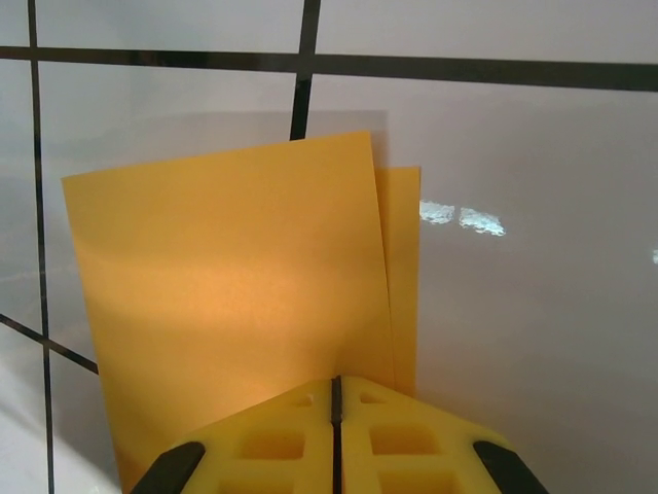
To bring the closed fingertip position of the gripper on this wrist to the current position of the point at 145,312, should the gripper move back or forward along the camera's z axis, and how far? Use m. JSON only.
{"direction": "forward", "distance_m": 0.021}

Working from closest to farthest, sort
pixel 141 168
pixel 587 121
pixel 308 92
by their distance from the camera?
pixel 587 121
pixel 308 92
pixel 141 168

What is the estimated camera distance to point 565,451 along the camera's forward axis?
7.5 cm

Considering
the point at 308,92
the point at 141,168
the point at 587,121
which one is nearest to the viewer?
the point at 587,121

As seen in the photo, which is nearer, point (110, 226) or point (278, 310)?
point (278, 310)

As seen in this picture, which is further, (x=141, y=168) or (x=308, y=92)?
(x=141, y=168)

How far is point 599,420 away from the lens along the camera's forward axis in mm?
72

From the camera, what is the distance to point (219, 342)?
105 mm

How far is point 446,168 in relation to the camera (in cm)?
7.7

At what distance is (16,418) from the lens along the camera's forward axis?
0.171m

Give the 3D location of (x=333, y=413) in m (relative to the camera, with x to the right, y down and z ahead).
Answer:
(0.001, 0.030, 0.075)

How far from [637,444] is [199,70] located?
11.9cm

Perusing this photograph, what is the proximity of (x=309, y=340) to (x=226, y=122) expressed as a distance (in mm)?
56

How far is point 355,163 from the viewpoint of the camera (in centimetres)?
8.3

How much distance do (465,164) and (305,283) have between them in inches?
1.64

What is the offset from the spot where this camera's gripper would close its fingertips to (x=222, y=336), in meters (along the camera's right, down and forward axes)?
(-0.029, -0.013, 0.011)

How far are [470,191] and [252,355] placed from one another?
0.209ft

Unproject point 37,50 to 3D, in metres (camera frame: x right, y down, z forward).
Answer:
(-0.091, -0.063, 0.126)

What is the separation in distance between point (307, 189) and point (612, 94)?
5.6 centimetres

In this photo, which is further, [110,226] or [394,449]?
[110,226]

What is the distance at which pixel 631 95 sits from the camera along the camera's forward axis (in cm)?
6.3

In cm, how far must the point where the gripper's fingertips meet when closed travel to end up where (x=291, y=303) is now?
2.5

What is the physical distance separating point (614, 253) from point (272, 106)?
0.240 feet

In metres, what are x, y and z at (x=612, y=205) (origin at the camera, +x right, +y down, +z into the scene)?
(0.047, -0.008, 0.066)

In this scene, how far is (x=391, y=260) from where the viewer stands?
84 mm

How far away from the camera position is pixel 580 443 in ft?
0.243

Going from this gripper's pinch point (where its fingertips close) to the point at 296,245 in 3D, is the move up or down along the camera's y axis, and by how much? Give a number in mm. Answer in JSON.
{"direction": "up", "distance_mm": 36}
